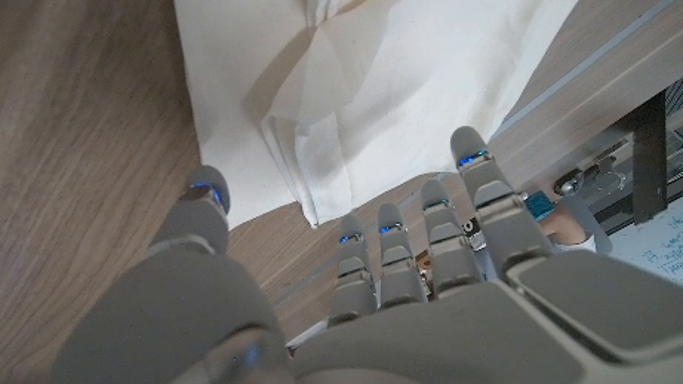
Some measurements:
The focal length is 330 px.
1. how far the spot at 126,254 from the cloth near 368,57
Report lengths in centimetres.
21.4 cm
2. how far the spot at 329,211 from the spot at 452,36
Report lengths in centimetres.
16.1 cm
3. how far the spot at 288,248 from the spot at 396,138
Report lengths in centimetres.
16.5 cm
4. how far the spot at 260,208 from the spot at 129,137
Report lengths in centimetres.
11.0 cm
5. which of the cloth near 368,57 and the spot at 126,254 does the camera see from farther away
the spot at 126,254
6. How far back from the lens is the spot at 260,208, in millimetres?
255 mm
